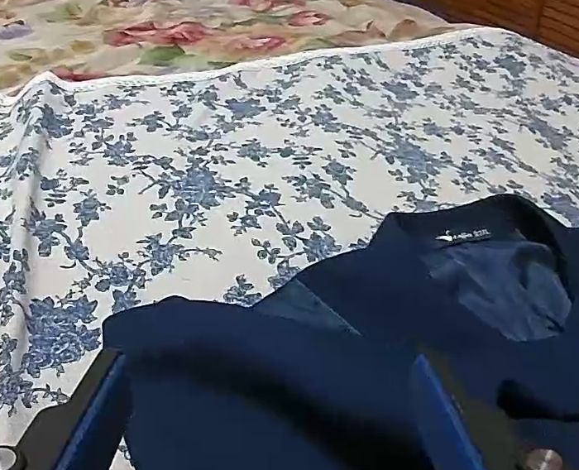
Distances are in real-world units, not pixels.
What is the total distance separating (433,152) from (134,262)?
31.8 centimetres

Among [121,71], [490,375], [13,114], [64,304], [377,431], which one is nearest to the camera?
[377,431]

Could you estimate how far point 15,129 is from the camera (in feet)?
1.48

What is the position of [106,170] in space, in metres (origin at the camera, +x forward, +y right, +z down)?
(0.410, -0.155, -0.054)

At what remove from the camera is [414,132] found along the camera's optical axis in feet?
1.73

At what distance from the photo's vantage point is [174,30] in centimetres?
82.2

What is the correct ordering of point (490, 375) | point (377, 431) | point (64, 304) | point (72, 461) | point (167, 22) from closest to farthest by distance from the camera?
point (72, 461) < point (377, 431) < point (490, 375) < point (64, 304) < point (167, 22)

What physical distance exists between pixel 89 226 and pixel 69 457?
0.955 feet

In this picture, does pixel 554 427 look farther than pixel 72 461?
Yes

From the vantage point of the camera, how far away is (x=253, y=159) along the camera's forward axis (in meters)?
0.44

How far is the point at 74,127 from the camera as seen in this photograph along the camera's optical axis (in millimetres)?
475

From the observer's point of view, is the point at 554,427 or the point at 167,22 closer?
the point at 554,427

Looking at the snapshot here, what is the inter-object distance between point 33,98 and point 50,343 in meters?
0.35

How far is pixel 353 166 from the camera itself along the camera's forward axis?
45.3cm

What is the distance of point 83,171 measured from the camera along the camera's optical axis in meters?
0.41

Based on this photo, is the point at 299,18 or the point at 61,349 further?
the point at 299,18

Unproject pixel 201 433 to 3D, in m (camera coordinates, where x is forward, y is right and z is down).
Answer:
(0.201, -0.037, 0.083)

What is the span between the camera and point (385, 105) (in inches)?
22.82

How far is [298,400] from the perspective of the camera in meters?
0.20

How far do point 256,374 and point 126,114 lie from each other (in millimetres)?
386

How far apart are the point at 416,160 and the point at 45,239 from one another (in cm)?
33.7

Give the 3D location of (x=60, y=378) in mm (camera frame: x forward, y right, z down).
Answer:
(231, -114, 72)
